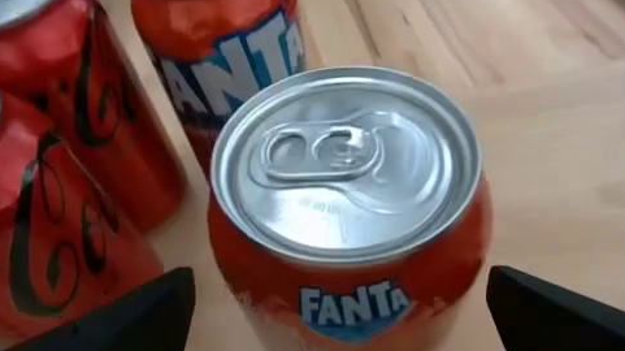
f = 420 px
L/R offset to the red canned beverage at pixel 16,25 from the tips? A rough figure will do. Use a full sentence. Taken left-right from the claw, the red canned beverage at pixel 16,25 is located 11 cm to the left.
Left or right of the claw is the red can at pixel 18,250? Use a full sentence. Horizontally, the red can at pixel 18,250 is offset from the gripper to the left.
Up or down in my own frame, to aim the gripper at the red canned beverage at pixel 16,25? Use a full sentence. For pointing at the red canned beverage at pixel 16,25, the required vertical shift in the gripper's own frame is up.
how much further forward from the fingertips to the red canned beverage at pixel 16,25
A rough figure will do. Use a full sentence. The forward offset of the red canned beverage at pixel 16,25 from the gripper's fingertips along the gripper's axis is 6 cm.
